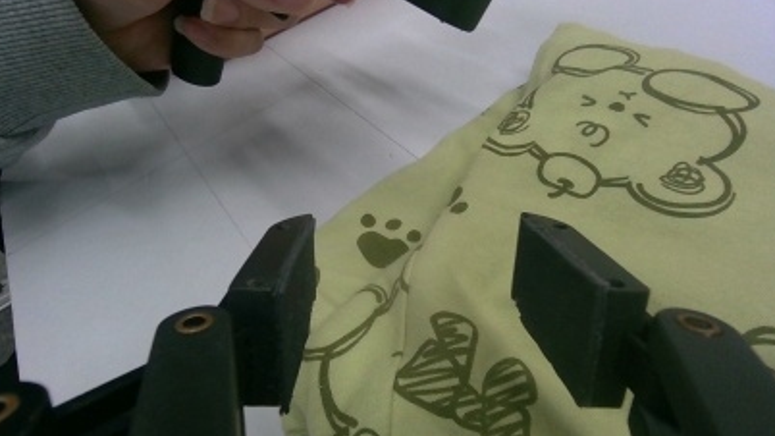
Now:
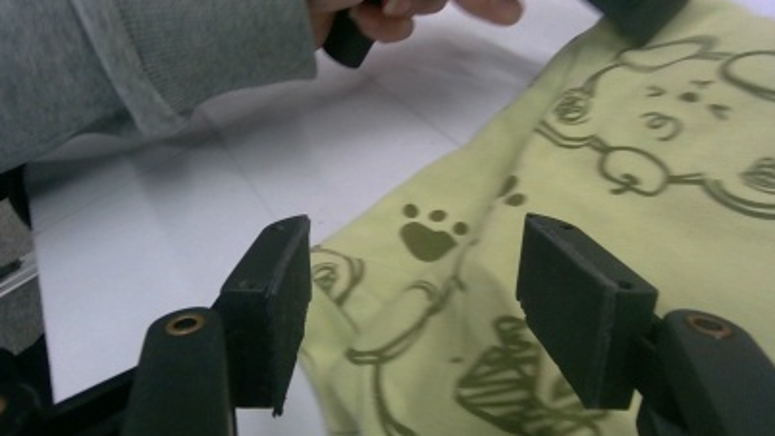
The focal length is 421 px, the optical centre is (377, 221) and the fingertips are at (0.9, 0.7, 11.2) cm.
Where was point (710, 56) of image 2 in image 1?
[634, 70]
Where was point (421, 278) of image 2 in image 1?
[372, 282]
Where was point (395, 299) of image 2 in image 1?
[347, 302]
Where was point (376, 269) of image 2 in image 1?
[332, 275]
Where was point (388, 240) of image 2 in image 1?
[345, 248]
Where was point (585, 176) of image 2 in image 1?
[524, 182]
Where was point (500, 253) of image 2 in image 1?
[442, 257]
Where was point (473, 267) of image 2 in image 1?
[417, 270]
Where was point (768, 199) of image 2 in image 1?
[682, 199]
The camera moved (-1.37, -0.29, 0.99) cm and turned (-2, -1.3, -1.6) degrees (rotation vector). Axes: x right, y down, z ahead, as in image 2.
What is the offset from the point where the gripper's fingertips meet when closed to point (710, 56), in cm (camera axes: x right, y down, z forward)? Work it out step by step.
In image 1: (634, 70)
Lens distortion: small
With the camera's turn undone = (634, 70) rotated by (2, 1.3, 1.6) degrees = (655, 58)
Disparity in x = 655 - 710 = -55 px
Pixels from centre = 655 - 377 = 278 px
Depth = (focal length * move right - pixels from centre * move ahead) / disparity = (421 * (-1.37) - 278 * 0.99) / (-55) = (-576.77 - 275.22) / (-55) = -851.99 / (-55) = 15.5 cm
Right of the camera = (x - centre x) * depth / focal length = (710 - 377) * 15.5 / 421 = 12.3 cm
Down from the camera = (y - centre y) * depth / focal length = (56 - 221) * 15.5 / 421 = -6.1 cm
From the fingertips = (right, down, depth) - fingertips = (12.3, -6.1, 15.5) - (0.9, 0.7, 11.2) = (11.4, -6.8, 4.3) cm
If I closed now, would that point be between the fingertips? no
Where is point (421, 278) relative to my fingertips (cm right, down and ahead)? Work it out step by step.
In image 1: (372, 282)
Lens distortion: small
With the camera's turn undone = (372, 282) rotated by (2, 1.3, 1.6) degrees = (380, 267)
Disparity in x = 380 - 421 = -41 px
Pixels from centre = 380 - 377 = 3 px
Depth = (focal length * move right - pixels from centre * move ahead) / disparity = (421 * (-1.37) - 3 * 0.99) / (-41) = (-576.77 - 2.97) / (-41) = -579.74 / (-41) = 14.1 cm
Right of the camera = (x - centre x) * depth / focal length = (421 - 377) * 14.1 / 421 = 1.5 cm
Down from the camera = (y - centre y) * depth / focal length = (278 - 221) * 14.1 / 421 = 1.9 cm
From the fingertips = (right, down, depth) - fingertips = (1.5, 1.9, 14.1) - (0.9, 0.7, 11.2) = (0.6, 1.2, 2.9) cm
If I closed now, would that point be between the fingertips? no
